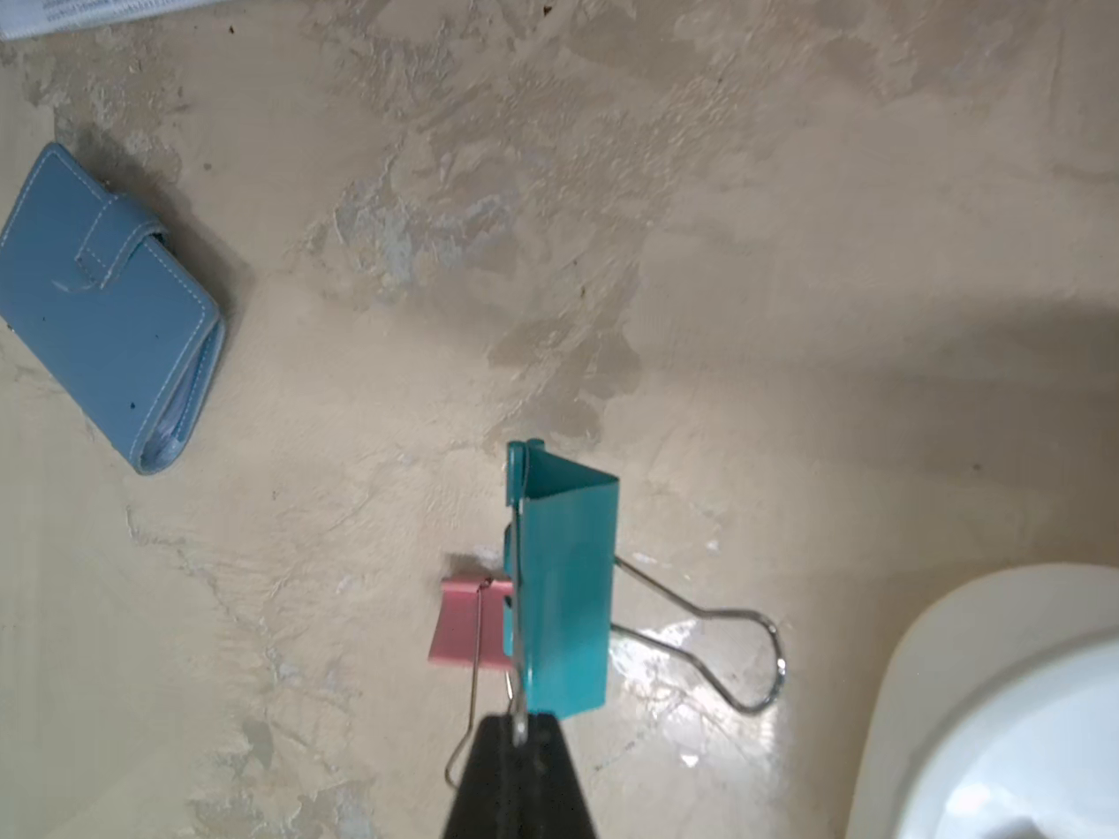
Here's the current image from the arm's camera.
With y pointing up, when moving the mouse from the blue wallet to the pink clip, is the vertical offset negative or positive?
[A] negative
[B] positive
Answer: A
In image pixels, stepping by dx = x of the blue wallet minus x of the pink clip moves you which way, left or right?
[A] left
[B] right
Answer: A
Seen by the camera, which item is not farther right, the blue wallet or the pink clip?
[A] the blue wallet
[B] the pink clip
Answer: A
